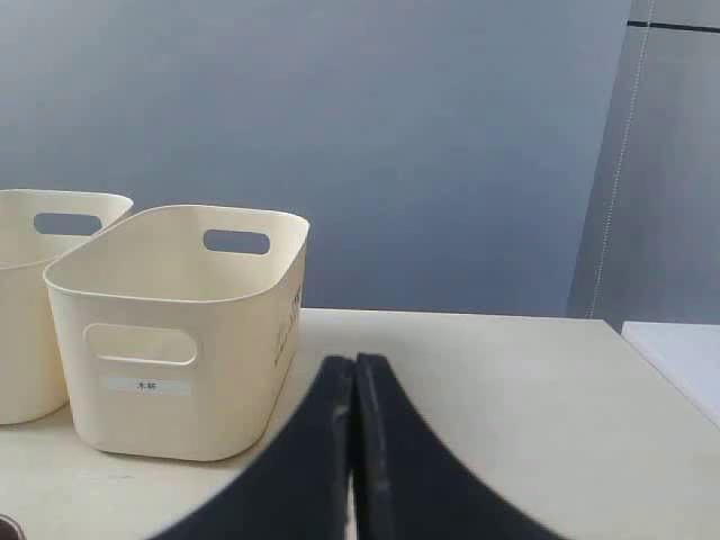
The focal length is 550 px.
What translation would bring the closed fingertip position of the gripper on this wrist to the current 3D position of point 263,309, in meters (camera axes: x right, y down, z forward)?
(-0.068, 0.014, 0.280)

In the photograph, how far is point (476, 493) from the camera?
6.9 cm

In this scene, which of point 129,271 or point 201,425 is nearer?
point 201,425

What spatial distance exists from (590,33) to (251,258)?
0.602 m

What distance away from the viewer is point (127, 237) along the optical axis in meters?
0.551

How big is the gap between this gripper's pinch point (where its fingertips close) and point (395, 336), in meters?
0.523

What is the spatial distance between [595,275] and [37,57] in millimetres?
937

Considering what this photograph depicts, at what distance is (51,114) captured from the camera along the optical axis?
0.858m

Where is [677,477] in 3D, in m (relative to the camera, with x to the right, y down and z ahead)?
(0.252, 0.183, 0.442)

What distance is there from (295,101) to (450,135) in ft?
0.806

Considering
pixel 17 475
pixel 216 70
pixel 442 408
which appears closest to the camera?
pixel 17 475

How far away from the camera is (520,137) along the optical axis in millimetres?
868

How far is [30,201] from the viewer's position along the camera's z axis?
63.3cm

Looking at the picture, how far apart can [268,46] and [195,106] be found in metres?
0.145

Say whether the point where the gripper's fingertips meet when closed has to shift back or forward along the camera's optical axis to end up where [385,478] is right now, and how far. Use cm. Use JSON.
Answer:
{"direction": "back", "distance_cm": 4.8}

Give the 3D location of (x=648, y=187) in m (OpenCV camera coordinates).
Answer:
(0.438, -0.089, 0.844)

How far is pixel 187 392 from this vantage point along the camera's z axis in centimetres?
39.5

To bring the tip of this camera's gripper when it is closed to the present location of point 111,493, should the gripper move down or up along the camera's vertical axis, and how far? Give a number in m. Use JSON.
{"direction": "down", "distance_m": 0.136}

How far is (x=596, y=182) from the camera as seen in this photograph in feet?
2.892

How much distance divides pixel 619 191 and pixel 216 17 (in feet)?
2.171

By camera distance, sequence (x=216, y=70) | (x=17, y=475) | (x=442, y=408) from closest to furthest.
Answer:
(x=17, y=475)
(x=442, y=408)
(x=216, y=70)

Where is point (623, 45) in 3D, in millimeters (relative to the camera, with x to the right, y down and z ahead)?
(388, -293, 818)

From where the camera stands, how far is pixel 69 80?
2.764 feet

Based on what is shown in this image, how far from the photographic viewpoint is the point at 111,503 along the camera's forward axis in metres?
0.371

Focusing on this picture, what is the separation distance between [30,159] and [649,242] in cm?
97.7

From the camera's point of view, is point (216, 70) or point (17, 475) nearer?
point (17, 475)

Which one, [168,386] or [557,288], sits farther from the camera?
[557,288]
